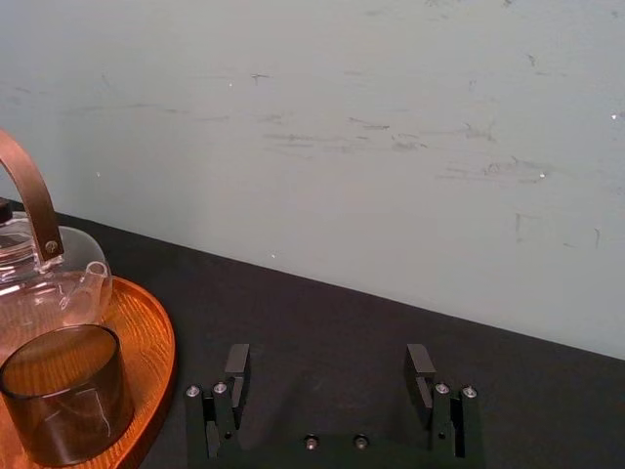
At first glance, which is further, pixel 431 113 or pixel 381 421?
pixel 431 113

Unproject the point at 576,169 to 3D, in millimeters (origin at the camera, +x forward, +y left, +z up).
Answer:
(313, -215, 58)

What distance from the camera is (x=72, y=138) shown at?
0.553 metres

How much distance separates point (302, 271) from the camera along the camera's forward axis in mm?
470

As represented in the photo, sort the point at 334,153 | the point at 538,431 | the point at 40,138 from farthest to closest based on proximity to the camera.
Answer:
the point at 40,138 > the point at 334,153 > the point at 538,431

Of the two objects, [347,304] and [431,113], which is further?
[347,304]

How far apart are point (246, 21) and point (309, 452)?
39.1 cm

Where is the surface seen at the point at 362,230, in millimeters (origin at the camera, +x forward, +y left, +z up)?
(414, -52, 11)

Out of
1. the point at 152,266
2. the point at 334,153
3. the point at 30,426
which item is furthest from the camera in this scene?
the point at 152,266

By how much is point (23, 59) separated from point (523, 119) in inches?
25.19

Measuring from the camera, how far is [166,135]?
18.77 inches

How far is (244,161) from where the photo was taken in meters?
0.443

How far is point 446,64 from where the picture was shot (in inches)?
12.70

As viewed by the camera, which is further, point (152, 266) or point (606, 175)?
point (152, 266)

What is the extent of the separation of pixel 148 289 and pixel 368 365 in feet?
0.869

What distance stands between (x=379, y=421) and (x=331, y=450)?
18.6 centimetres

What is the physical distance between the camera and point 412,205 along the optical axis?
1.251 ft

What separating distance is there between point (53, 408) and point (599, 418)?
0.374 meters

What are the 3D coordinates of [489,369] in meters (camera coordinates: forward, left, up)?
(0.335, -0.154, -0.114)

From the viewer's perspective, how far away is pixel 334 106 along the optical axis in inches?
14.78

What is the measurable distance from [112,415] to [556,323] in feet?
1.258

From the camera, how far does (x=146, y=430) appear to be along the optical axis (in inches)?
10.08

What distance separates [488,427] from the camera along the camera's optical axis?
282mm
